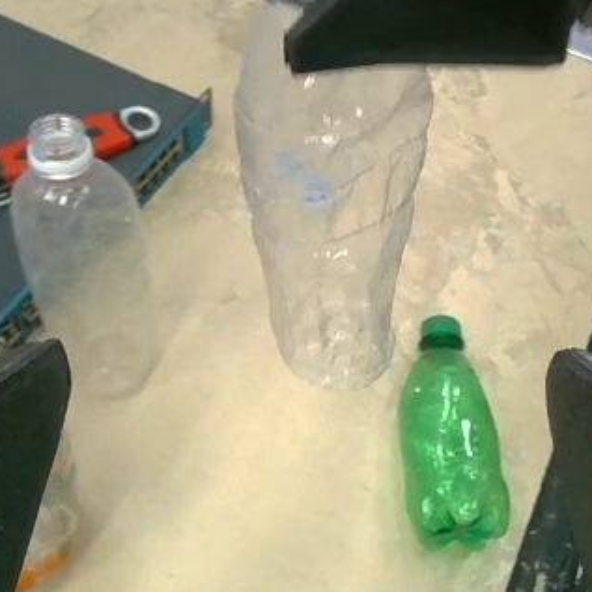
If the arm reached for the image centre instead of the green bottle at pixel (458, 495), which way would it need to shift to reach the green bottle at pixel (458, 495), right or left?
right
If a banner gradually covered the image from the bottom up, which of the green bottle at pixel (458, 495) or the green cap at pixel (441, 327) would be hidden first?
the green bottle
To lose sight of the green bottle at pixel (458, 495) as quickly as possible by panning, which way should the camera go, right or left?
left
